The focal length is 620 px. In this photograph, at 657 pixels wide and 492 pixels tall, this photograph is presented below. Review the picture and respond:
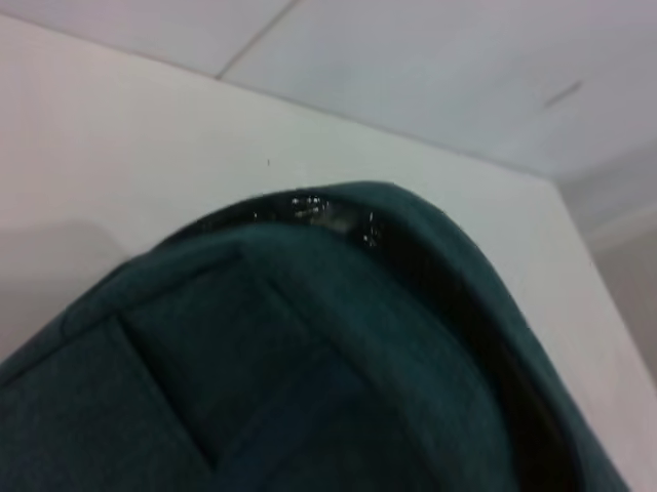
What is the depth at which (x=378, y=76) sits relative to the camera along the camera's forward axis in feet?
1.700

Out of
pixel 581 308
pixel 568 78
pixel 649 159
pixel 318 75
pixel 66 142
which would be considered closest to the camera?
pixel 66 142

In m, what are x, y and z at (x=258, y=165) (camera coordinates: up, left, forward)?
(0.060, 0.045, 0.447)

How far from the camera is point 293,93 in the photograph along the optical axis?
1.656ft

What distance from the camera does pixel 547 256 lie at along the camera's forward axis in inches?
31.31

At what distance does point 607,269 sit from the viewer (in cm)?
159.6

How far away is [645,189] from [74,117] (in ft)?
3.516

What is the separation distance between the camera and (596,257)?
160.8 cm

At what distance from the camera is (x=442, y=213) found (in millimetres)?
626

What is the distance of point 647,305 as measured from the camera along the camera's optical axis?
154.9 centimetres

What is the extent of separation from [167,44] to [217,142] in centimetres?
6.9

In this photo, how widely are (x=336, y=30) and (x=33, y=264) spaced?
266 millimetres

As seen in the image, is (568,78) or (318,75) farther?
(568,78)

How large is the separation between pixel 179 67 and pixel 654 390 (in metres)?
0.759

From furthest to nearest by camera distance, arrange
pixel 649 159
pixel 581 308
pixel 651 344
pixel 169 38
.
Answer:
pixel 651 344
pixel 649 159
pixel 581 308
pixel 169 38

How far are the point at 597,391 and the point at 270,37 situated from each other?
541 mm

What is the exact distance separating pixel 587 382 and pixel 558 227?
0.850 ft

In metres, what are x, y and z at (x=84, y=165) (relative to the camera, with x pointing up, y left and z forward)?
(0.045, 0.126, 0.335)

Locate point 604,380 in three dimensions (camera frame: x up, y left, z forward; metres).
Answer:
(-0.154, -0.330, 0.738)

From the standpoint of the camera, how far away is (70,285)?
29.7 cm

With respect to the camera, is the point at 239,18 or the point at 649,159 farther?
the point at 649,159

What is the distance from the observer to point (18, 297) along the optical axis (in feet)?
0.906

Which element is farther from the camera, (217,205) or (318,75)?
(318,75)
